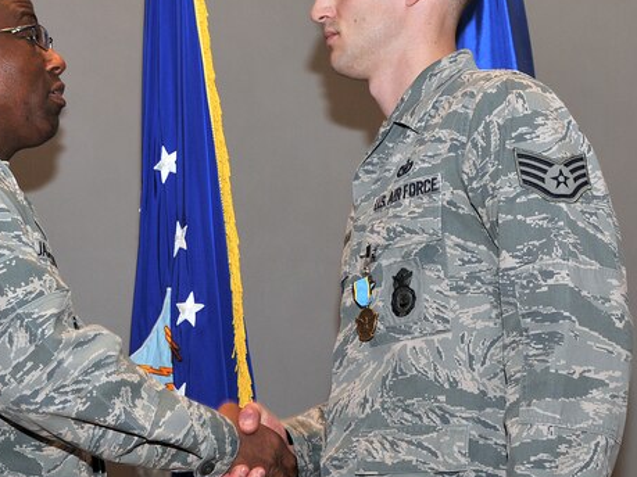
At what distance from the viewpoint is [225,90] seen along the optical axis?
388 centimetres

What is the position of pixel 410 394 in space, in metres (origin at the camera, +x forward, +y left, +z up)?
(2.00, -0.16, -0.27)

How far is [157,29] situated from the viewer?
309cm

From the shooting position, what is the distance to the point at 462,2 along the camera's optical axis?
249 cm

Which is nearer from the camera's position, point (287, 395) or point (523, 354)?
point (523, 354)

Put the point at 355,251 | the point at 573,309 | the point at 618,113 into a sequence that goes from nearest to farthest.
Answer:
the point at 573,309, the point at 355,251, the point at 618,113

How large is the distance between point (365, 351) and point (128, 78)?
6.63 ft

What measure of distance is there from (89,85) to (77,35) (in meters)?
0.17

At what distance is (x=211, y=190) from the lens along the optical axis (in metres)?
2.94

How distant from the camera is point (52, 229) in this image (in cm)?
372

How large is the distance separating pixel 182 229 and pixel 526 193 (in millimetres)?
1224

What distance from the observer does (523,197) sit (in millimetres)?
1915

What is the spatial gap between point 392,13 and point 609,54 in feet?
4.60

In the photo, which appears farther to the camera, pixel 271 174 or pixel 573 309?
pixel 271 174

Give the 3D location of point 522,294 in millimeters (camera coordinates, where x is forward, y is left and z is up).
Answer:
(1883, -325, -90)

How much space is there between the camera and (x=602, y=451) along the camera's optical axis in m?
1.80

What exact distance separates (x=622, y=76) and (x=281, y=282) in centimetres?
123

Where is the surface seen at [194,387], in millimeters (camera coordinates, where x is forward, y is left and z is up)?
(2817, 303, -367)

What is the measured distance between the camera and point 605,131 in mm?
3608

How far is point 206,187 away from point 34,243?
3.19 feet

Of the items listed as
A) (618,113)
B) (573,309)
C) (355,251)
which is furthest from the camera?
(618,113)

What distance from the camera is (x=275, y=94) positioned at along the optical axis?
3864 millimetres

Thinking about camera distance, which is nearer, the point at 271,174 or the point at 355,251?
the point at 355,251
